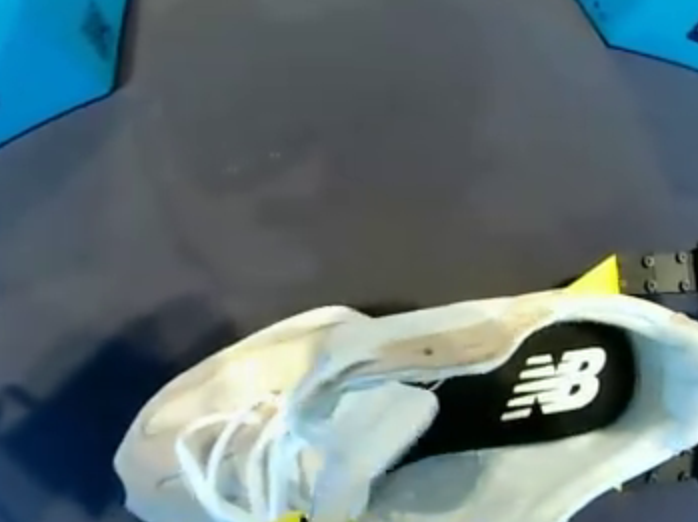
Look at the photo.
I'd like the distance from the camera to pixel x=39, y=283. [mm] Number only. 238
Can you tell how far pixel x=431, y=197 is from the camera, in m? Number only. 0.251
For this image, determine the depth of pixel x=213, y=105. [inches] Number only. 10.5
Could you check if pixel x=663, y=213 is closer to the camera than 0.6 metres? yes
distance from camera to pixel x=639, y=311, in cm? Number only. 14.3
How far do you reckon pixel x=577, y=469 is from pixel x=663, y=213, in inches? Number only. 8.5
